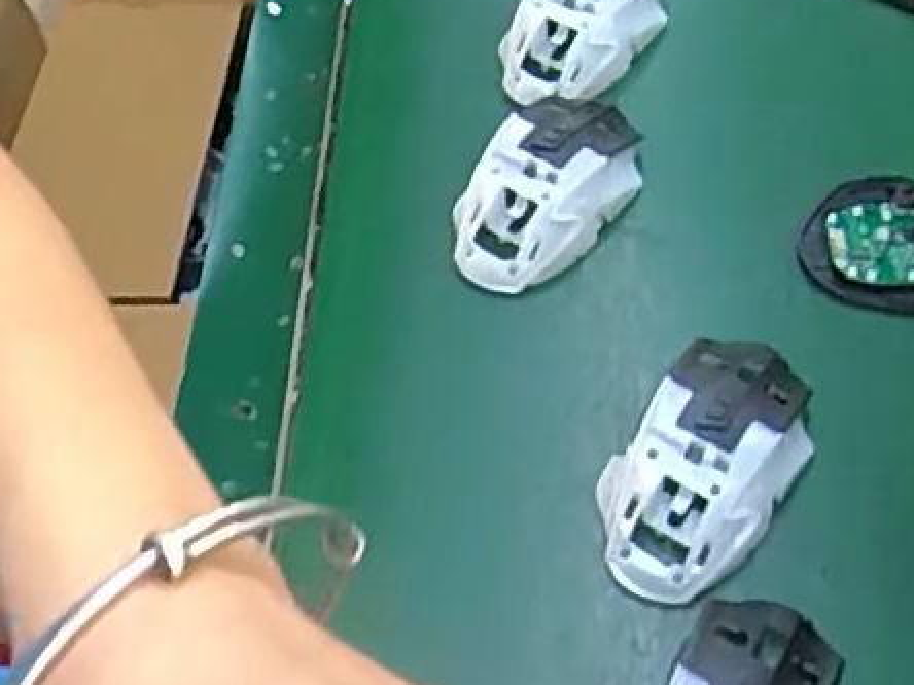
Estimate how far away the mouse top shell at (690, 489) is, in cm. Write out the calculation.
Edge pixels: (778, 352), (624, 590)
True size ≈ 11.6 cm
Apparent size = √((778 - 624)² + (590 - 352)²) = 283 px
Focal length ≈ 1200 px
Distance = focal length × true size / apparent size = 1200 × 11.6 / 283 = 49.2 cm
